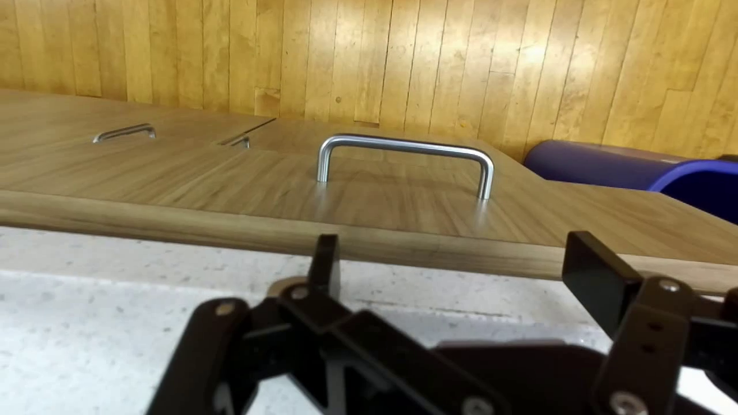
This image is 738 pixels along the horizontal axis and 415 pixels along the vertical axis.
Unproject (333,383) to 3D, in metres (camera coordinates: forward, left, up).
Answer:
(0.095, 0.009, -0.041)

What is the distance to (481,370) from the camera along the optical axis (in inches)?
3.40

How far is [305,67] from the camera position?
0.935m

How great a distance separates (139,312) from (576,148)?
82.7cm

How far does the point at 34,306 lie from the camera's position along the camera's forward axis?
0.497ft

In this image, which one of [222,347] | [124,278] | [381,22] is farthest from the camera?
[381,22]

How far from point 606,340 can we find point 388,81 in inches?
33.51

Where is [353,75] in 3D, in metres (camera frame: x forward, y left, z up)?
(0.940, 0.044, 0.283)

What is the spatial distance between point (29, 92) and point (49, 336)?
3.079ft

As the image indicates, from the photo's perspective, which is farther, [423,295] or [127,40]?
[127,40]

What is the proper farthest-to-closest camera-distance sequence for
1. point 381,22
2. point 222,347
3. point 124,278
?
point 381,22 → point 124,278 → point 222,347

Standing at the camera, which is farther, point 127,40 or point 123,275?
point 127,40

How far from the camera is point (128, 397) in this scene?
16.3cm

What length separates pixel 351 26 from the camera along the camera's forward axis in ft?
2.992

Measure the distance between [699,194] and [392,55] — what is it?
623mm

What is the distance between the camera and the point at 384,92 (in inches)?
37.39

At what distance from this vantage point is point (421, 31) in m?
0.915

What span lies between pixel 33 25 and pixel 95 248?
1049 millimetres

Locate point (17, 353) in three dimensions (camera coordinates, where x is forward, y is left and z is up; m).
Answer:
(0.157, 0.133, -0.056)

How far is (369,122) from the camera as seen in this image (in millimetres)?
967

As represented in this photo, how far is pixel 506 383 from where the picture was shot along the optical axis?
0.271ft

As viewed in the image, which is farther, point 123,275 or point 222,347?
point 123,275

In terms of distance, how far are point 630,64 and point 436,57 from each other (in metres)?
0.431
